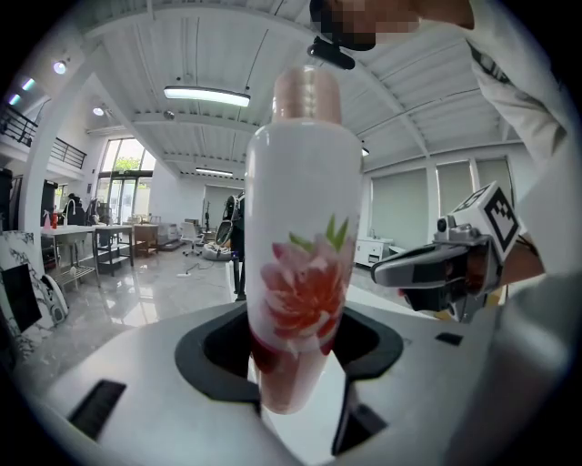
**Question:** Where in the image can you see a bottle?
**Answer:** x=303, y=247

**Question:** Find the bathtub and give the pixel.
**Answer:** No bathtub in view, so I can't say.

